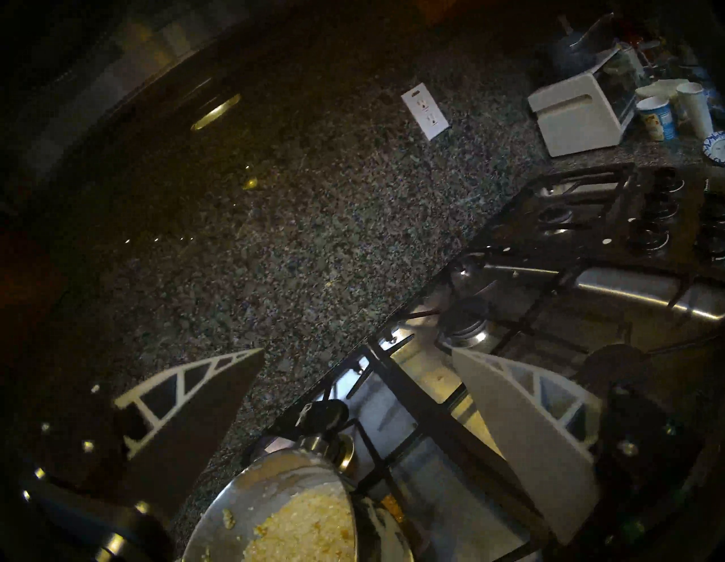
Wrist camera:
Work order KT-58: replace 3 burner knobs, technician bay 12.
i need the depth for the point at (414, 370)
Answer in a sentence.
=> I'd estimate 39.6 cm.
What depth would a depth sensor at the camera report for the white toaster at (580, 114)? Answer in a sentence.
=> That's 54.5 cm.
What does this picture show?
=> A dim, tilted view from a gripper over a gas stove, with a metal pan of pale, crumbly food below and a speckled stone surface behind.
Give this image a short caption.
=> Gripper over a dark kitchen stove
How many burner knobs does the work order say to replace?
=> The work order says to replace 3 burner knobs.
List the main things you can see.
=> I can see two gripper fingers, a gas stove, a metal pan with food in it, a wall outlet, a white boxy appliance and some cups.
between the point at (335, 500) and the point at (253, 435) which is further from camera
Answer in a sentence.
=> The more distant is the point at (253, 435).
